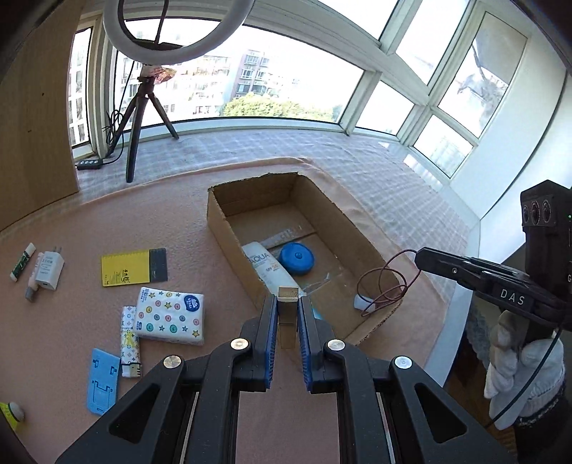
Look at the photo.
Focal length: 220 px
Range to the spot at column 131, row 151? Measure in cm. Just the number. 29.8
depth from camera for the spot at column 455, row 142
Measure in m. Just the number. 1.046
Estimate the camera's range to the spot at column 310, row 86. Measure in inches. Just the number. 24.3
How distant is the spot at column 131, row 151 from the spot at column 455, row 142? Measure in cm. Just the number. 168.8
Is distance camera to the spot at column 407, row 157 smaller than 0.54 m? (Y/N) N
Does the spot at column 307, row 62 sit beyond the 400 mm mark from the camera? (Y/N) Y
